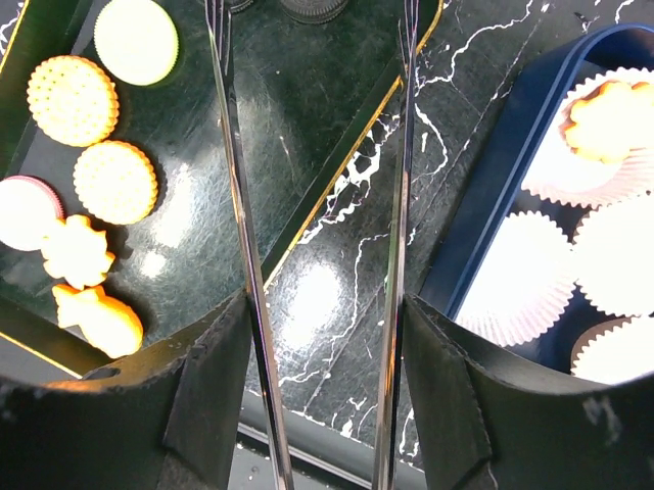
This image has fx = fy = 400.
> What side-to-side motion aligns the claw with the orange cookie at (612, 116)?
150 millimetres to the right.
